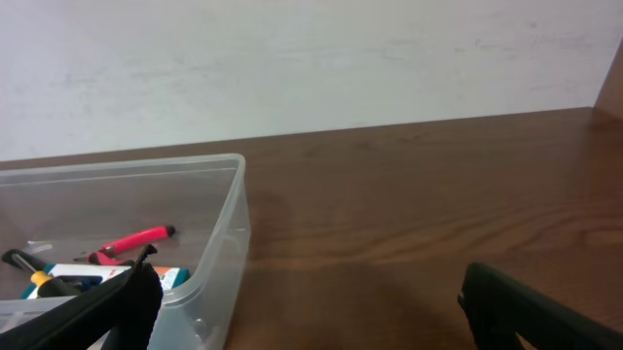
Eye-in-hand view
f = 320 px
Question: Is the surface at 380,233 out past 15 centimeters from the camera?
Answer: yes

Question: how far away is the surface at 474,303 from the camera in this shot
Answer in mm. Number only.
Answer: 89

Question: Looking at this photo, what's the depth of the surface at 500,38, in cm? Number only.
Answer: 53.6

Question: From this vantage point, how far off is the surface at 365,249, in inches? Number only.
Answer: 13.3

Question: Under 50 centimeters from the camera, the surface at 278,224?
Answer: yes

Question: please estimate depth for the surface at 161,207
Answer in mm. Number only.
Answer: 375

